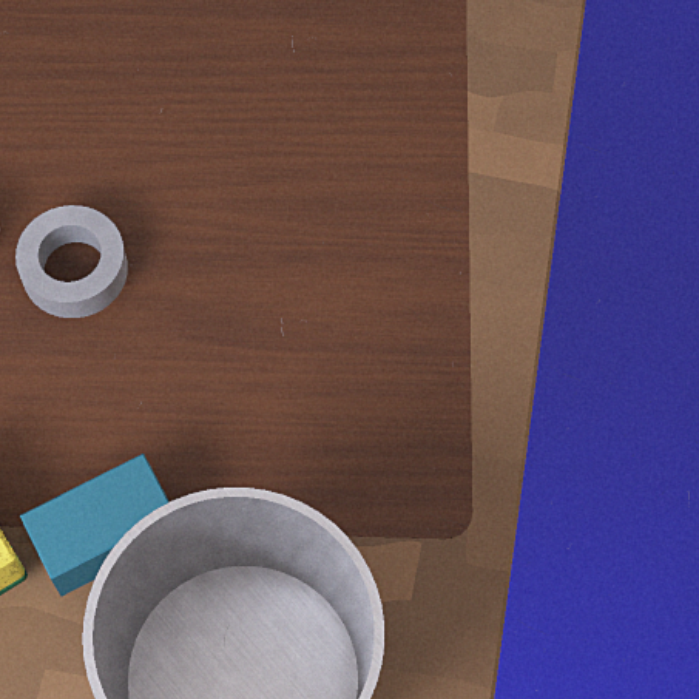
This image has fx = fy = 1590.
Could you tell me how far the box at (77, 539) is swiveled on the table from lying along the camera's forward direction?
58°
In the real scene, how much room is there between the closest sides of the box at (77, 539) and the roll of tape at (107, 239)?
3.6 inches
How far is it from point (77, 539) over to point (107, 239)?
6.3 inches
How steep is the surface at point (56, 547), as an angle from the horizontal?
0°
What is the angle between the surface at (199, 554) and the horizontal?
87°
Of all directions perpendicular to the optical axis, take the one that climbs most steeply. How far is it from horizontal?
23°
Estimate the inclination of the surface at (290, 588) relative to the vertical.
89°
